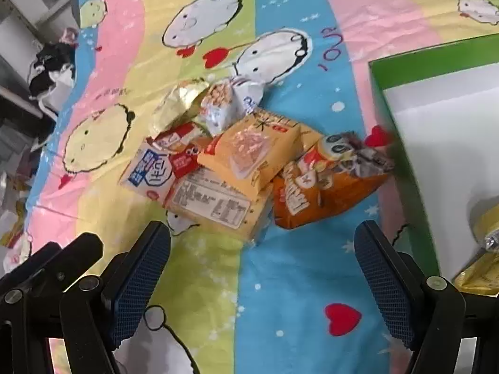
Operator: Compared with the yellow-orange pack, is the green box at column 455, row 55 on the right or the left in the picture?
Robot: right
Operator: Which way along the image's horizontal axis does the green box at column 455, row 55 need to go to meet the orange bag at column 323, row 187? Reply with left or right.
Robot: left
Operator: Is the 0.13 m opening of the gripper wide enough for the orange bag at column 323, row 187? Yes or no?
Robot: yes
